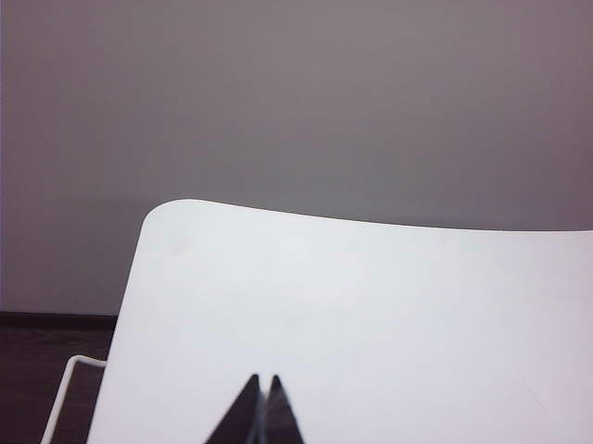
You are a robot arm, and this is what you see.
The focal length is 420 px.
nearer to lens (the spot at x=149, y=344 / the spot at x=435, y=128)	The spot at x=149, y=344.
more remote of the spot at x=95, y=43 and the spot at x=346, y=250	The spot at x=95, y=43.
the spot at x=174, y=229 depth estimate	43.2 cm.
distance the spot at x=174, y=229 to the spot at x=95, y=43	41.7 cm.
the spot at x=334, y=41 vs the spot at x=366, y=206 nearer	The spot at x=334, y=41.
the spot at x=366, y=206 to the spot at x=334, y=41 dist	35.8 cm.
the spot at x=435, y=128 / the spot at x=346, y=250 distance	45.2 cm.
